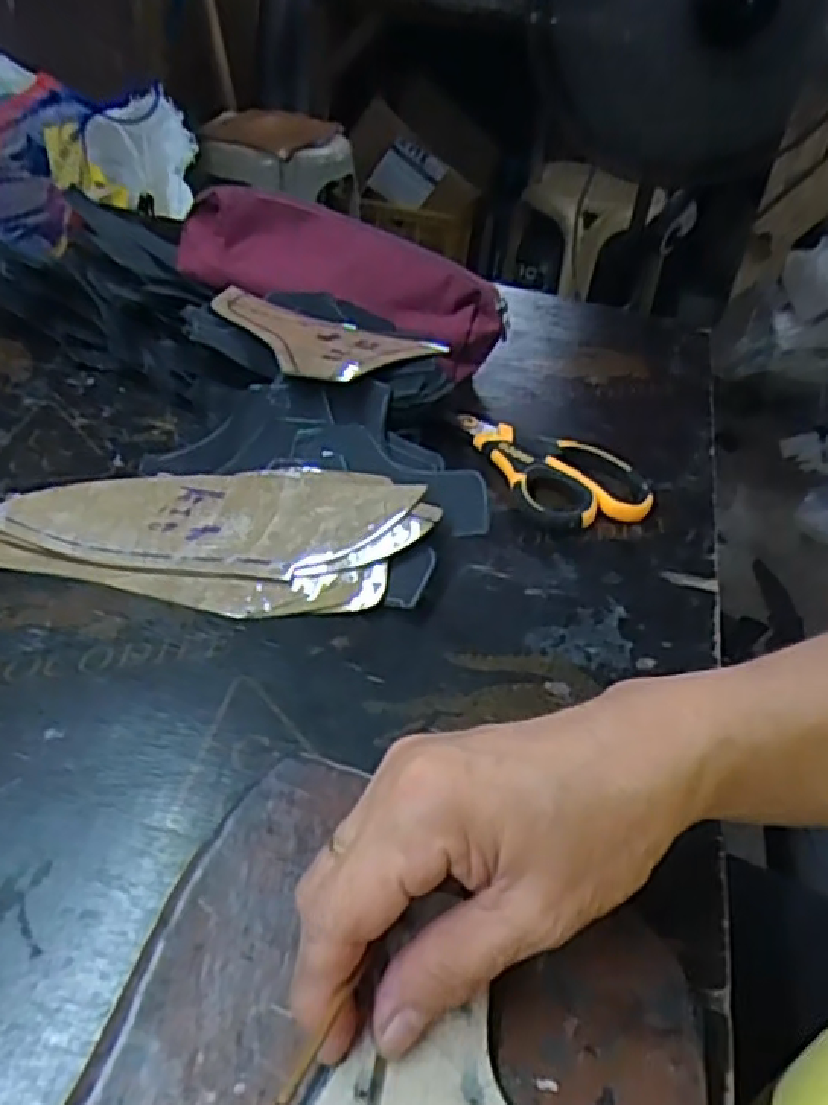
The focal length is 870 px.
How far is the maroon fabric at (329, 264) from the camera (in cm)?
60.2
